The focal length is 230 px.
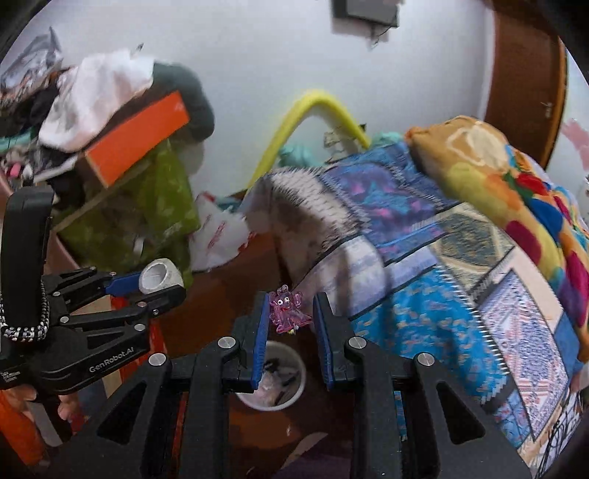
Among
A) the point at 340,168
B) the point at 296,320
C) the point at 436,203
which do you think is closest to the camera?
the point at 296,320

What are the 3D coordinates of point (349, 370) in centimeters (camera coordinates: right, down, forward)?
(2.2, 4.4, 6.8)

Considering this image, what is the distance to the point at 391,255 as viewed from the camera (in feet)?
1.13

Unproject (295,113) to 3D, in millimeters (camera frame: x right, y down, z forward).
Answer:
(36, -622, 954)

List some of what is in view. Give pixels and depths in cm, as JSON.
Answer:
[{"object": "pink translucent charm", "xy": [288, 311], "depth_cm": 13.0}]

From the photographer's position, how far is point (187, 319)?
31.42 inches

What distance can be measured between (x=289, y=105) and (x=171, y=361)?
44.63 inches

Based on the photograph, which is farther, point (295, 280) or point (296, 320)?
point (295, 280)

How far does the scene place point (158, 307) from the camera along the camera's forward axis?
0.14m

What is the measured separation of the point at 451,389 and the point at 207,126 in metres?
0.92

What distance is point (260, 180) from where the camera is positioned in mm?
518

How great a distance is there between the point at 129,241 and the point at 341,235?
0.58 m

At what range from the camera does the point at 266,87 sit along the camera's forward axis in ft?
2.76

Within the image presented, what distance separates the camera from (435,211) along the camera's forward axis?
0.40 meters

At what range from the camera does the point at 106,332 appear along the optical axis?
0.301 feet

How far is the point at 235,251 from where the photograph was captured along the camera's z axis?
3.159 feet

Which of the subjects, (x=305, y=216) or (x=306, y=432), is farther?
(x=306, y=432)

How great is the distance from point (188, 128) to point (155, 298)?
76.4cm
